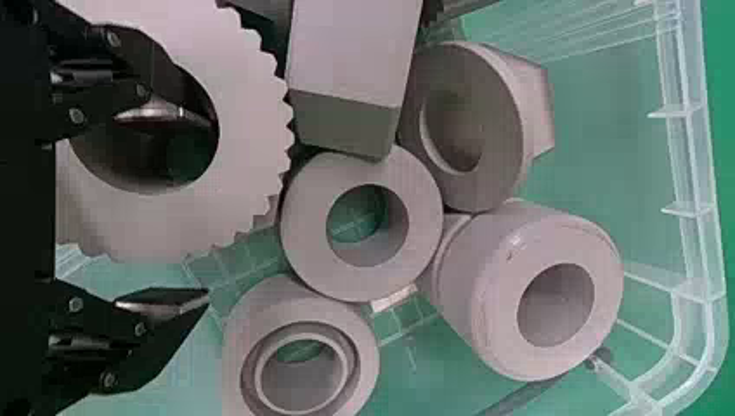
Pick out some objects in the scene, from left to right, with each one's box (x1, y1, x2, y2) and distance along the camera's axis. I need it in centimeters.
- clear plastic bin: [57, 0, 728, 416], 18.3 cm
- gray hollow cylinder: [222, 276, 380, 416], 21.5 cm
- gray hollow cylinder: [281, 146, 444, 302], 22.5 cm
- gray hollow cylinder: [286, 0, 423, 159], 15.0 cm
- gray hollow cylinder: [399, 42, 555, 213], 20.0 cm
- gray hollow cylinder: [420, 199, 624, 381], 24.1 cm

